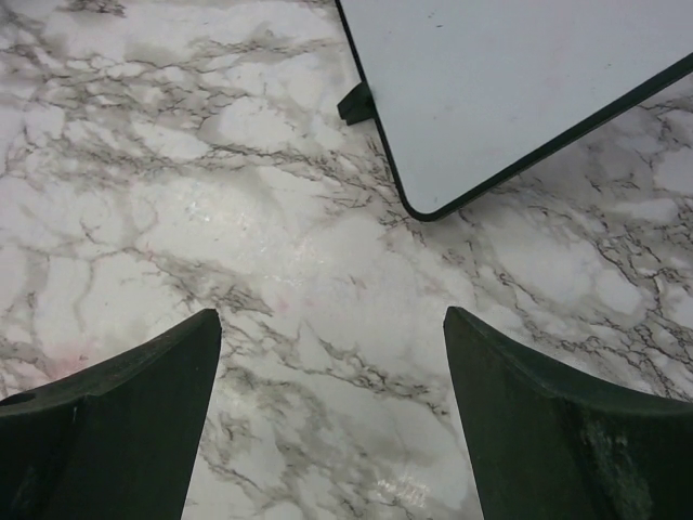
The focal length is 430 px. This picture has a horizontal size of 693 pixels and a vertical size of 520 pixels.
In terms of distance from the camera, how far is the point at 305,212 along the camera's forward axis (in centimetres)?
32.5

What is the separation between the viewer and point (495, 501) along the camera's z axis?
0.101 metres

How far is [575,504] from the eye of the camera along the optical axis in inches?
2.71

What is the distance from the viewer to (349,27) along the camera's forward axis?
323 mm

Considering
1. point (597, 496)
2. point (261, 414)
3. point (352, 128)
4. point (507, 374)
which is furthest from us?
point (352, 128)

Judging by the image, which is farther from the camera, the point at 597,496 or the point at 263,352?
the point at 263,352

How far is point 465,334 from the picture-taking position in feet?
0.399

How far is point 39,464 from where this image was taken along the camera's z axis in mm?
62

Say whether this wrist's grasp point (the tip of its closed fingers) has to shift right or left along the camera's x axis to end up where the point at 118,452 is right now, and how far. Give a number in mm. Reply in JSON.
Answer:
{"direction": "left", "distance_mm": 39}

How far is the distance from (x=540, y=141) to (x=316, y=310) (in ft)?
0.597

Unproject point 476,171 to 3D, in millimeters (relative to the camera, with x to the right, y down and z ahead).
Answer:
(73, -52, 243)

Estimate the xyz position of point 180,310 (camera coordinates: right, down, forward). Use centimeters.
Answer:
(-12.9, 3.7, 32.4)

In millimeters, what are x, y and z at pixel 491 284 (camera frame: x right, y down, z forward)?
(99, 15, 297)

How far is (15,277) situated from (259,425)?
0.790ft

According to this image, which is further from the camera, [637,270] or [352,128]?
[352,128]

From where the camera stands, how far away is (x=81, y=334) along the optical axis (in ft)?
1.086

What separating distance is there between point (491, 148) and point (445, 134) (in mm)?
35

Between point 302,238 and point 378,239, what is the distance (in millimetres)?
57

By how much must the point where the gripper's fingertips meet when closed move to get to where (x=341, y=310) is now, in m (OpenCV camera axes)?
(0.000, 0.015, 0.158)

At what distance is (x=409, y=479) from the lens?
28.1 cm

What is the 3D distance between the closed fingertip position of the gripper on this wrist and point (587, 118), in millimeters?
150

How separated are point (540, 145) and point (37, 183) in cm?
39.5

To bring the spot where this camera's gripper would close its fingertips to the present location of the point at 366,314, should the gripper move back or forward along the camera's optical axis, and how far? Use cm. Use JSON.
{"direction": "forward", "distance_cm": 15.5}

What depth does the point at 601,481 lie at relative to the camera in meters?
0.061

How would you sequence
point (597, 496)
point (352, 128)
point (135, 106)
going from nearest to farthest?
point (597, 496), point (352, 128), point (135, 106)

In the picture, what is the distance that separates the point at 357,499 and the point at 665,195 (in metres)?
0.297
